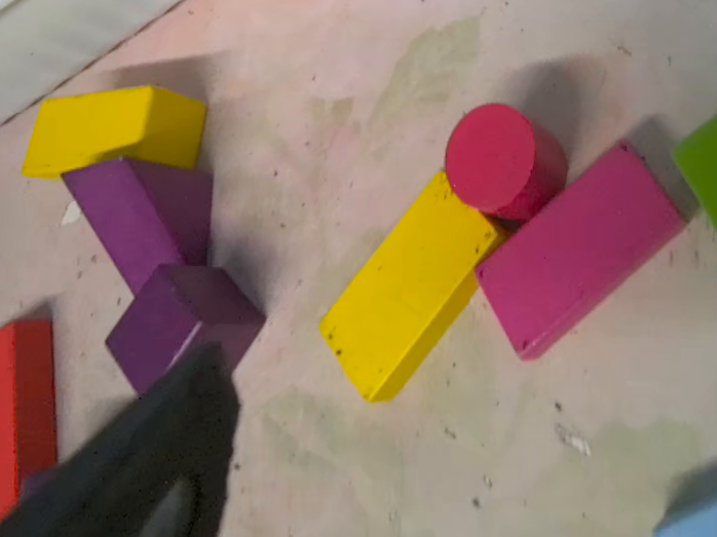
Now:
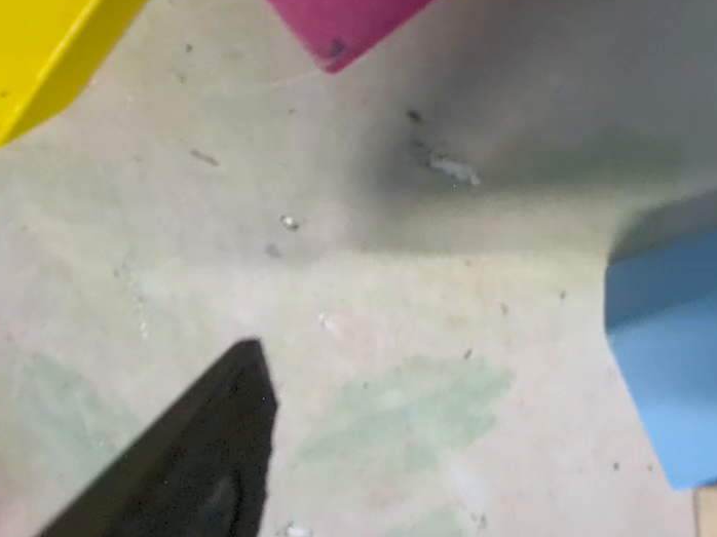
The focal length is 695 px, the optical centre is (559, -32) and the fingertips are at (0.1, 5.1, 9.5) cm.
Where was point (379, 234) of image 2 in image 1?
[535, 490]
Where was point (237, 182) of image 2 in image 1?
[464, 451]
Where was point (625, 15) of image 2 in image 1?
[663, 345]
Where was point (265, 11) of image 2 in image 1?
[495, 334]
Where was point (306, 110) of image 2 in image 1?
[505, 402]
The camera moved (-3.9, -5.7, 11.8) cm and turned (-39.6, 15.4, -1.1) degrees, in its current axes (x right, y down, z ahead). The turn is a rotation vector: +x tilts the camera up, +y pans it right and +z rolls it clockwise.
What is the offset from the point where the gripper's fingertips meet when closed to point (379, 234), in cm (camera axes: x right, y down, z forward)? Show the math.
Same point in image 1: (535, 490)
Lens distortion: small, but non-square pixels can throw off triangulation
Depth by eye ≈ 11.1 cm
Right of the camera ≈ -2.9 cm
Down from the camera ≈ 4.0 cm
From the fingertips = (right, down, depth) − fingertips = (-2.9, 4.0, 11.1) − (0.1, 5.1, 9.5) = (-3.0, -1.1, 1.6) cm
If I closed now, would that point be between the fingertips? no
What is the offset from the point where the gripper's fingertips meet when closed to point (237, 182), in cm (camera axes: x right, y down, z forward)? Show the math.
Same point in image 1: (464, 451)
Lens distortion: small, but non-square pixels can throw off triangulation
Depth by eye ≈ 11.1 cm
Right of the camera ≈ -5.2 cm
Down from the camera ≈ 3.2 cm
From the fingertips = (right, down, depth) − fingertips = (-5.2, 3.2, 11.1) − (0.1, 5.1, 9.5) = (-5.3, -1.9, 1.6) cm
If I closed now, would that point be between the fingertips? no
